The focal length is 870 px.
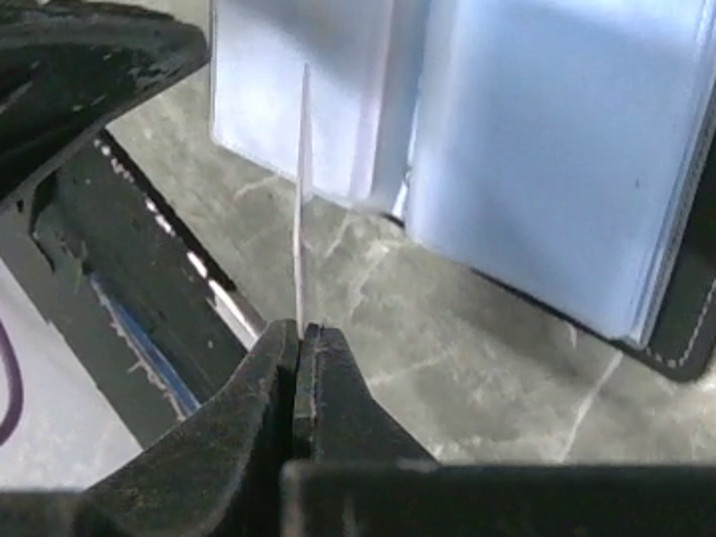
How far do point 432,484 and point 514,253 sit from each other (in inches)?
6.43

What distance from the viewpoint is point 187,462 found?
0.086 meters

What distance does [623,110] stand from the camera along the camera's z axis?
16.3 centimetres

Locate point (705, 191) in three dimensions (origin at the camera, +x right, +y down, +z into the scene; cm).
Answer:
(6.5, -1.4, 16.2)

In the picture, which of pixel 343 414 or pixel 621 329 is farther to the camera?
pixel 621 329

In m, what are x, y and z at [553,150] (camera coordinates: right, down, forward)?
(0.040, -0.024, 0.177)

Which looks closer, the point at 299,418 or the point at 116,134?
the point at 299,418

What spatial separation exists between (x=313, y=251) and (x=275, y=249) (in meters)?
0.019

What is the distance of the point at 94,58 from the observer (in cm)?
16.9

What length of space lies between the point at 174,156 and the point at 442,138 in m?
0.132

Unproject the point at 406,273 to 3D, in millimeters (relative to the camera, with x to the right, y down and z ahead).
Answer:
(13, 1, 235)

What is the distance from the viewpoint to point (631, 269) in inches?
6.87

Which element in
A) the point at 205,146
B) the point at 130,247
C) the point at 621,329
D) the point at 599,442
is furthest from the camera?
the point at 130,247

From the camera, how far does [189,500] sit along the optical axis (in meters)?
0.075

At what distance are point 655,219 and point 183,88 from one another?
0.168 m

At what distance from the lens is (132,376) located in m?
0.361

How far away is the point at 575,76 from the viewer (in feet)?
0.550

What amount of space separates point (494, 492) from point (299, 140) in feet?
0.644

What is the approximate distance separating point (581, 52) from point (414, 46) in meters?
0.041

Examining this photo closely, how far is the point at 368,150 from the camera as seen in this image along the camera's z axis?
21.0cm

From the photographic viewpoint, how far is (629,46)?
158 mm

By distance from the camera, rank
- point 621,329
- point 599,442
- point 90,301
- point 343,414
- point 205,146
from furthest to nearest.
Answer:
point 90,301, point 205,146, point 599,442, point 621,329, point 343,414
